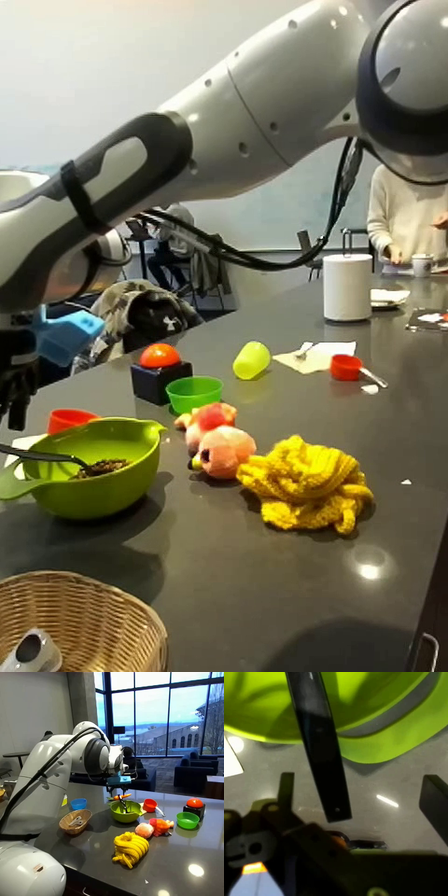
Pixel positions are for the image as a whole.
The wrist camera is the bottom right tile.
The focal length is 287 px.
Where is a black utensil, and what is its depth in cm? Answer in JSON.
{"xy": [317, 723], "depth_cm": 17.0}
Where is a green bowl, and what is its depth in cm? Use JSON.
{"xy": [370, 751], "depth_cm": 19.2}
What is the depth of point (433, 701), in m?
0.168
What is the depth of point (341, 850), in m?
0.088
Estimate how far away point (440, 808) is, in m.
0.142
